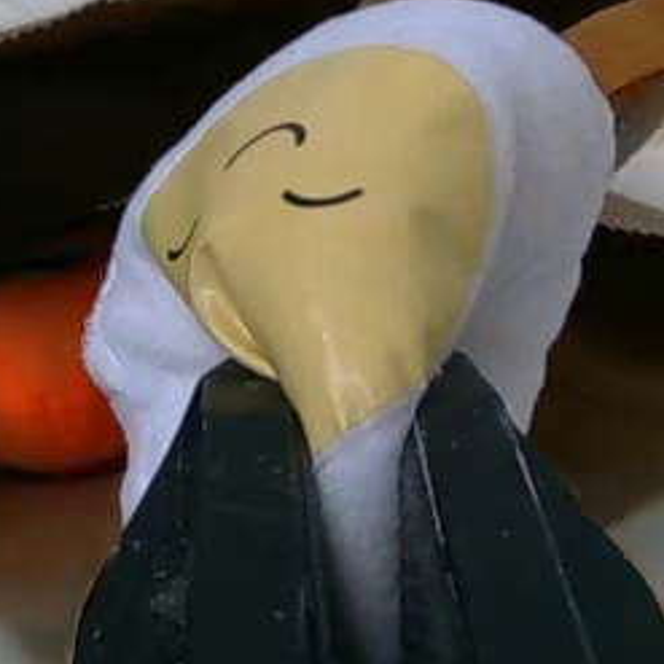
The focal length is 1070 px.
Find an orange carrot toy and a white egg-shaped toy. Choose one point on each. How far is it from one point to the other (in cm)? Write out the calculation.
Orange carrot toy: at (20, 377), depth ~ 22.2 cm
White egg-shaped toy: at (358, 245), depth ~ 8.0 cm
Offset in the image plane ~ 5.9 cm
Depth offset = 22.2 - 8.0 = 14.2 cm
Total distance = sqrt(offset in the image plane**2 + depth offset**2) = sqrt(5.9**2 + 14.2**2) = 15.4 cm
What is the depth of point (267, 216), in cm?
8.5
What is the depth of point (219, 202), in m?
0.092
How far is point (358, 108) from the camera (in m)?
0.090
